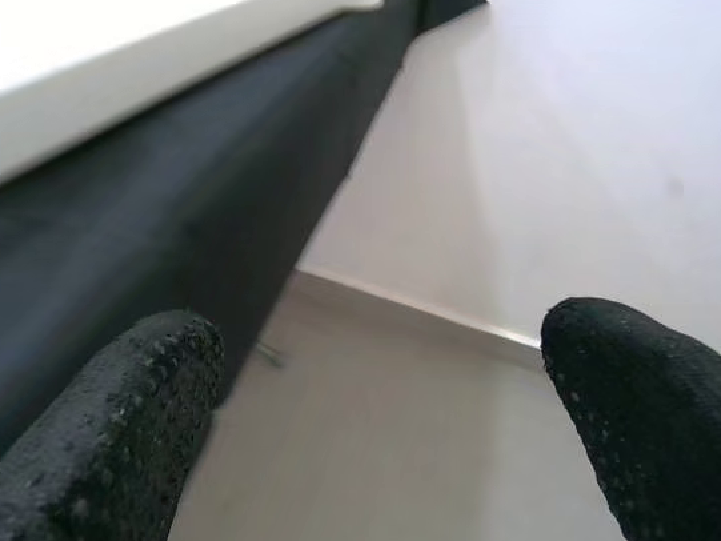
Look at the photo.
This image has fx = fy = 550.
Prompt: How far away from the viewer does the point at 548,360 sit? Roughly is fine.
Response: 4 in from the camera.

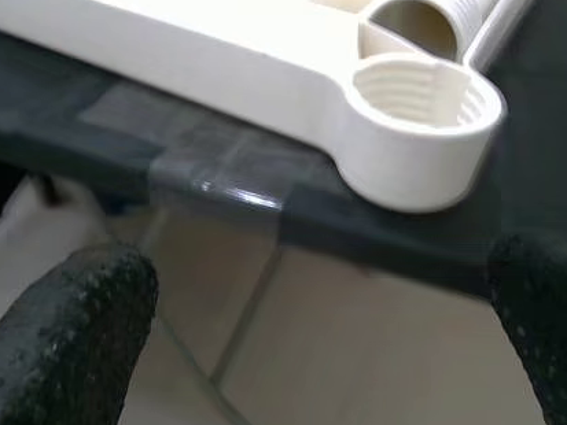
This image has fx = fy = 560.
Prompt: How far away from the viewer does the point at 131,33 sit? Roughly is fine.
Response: 10 in from the camera.

